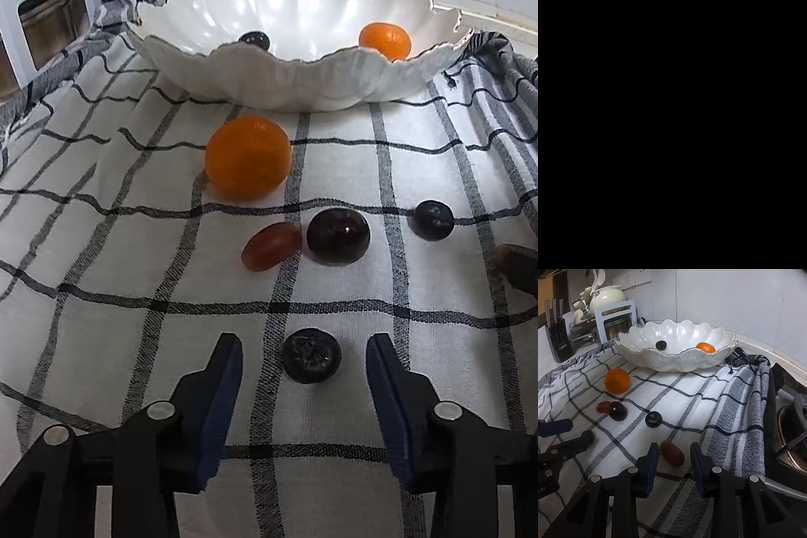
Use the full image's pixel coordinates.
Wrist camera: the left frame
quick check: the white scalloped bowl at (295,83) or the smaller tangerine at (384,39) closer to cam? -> The white scalloped bowl, I think.
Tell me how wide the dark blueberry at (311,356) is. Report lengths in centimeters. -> Close to 2.3 cm.
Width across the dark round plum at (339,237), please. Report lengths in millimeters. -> Close to 29 mm.
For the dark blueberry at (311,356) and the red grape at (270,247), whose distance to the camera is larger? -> The red grape.
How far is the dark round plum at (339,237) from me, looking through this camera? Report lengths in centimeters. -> Depth: 15.9 cm.
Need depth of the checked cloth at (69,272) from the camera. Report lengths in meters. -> The depth is 0.162 m.
